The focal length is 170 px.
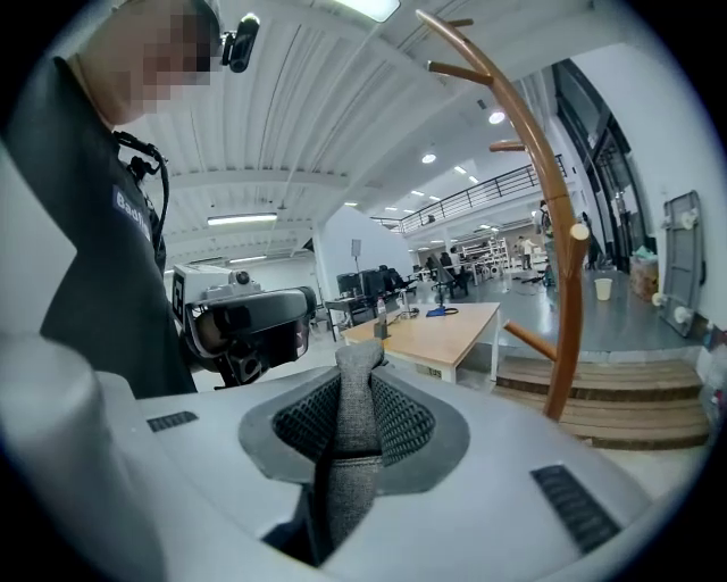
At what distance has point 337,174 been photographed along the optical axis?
2.613 m

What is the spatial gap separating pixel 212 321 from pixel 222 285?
4.6cm

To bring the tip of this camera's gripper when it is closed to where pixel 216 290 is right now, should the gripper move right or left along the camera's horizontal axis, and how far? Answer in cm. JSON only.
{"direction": "left", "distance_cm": 15.1}

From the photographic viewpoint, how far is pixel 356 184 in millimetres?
2686

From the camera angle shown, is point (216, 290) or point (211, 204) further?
point (211, 204)

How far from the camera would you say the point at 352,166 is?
2475 millimetres

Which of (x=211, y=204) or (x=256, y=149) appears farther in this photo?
(x=211, y=204)

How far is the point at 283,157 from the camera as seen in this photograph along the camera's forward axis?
184.3 centimetres

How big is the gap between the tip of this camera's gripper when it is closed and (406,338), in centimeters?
108.7

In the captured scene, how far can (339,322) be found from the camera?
3881 millimetres

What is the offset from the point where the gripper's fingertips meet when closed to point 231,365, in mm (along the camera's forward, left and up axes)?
(38, 131, -29)

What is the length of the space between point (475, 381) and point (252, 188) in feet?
13.061

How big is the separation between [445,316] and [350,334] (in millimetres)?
816

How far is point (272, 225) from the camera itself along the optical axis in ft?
11.875

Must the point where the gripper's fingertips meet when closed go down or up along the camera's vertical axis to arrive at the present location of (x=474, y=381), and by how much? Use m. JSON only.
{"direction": "down", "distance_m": 0.888}

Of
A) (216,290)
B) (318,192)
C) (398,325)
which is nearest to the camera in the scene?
(216,290)

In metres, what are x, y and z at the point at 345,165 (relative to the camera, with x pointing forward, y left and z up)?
(2.404, 0.269, 1.950)

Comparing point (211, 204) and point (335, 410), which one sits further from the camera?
point (211, 204)

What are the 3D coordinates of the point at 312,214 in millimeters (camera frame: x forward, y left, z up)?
(3950, 1225, 1795)

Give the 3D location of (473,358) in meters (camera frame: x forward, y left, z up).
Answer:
(1.746, -1.311, -0.851)

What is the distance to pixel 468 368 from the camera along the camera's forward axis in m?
1.615

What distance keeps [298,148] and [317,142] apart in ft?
0.848

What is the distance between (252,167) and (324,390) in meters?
2.821

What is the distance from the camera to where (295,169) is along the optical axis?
219.8 centimetres

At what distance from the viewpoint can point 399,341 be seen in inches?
42.39

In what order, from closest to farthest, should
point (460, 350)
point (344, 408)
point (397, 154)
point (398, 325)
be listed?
point (344, 408) → point (460, 350) → point (398, 325) → point (397, 154)

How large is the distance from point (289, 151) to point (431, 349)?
263.7cm
